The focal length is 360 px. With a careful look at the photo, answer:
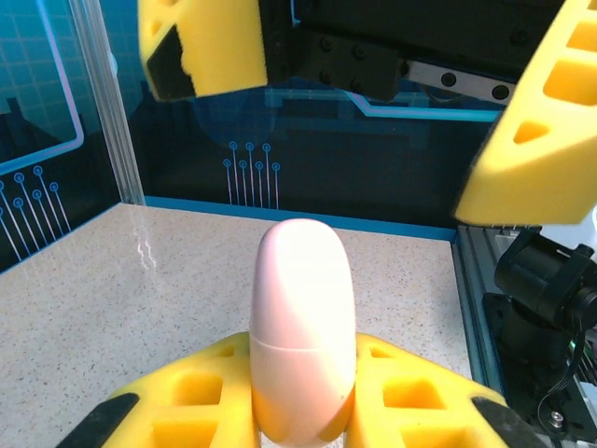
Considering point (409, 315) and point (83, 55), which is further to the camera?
point (83, 55)

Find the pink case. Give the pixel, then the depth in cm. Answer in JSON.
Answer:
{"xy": [303, 327], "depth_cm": 6.0}

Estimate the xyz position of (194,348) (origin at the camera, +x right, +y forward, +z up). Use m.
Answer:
(-0.126, 0.438, -0.151)

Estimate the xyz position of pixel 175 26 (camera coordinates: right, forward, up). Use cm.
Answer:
(-3.7, 10.8, 5.9)

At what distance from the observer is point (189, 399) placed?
2.73 inches

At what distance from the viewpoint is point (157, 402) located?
0.060 m

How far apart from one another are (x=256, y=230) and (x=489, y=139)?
63.8cm

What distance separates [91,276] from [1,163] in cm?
24.5

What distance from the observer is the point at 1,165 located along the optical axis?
59.3 centimetres

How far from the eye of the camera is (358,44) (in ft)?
0.483

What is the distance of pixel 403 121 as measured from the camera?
642 millimetres

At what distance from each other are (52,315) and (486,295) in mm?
598

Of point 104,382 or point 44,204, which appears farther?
point 44,204

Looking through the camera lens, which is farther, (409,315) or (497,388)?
(409,315)

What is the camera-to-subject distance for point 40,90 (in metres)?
0.640

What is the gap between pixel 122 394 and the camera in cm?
6.2

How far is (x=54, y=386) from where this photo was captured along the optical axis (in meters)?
0.392

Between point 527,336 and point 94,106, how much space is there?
2.791 ft
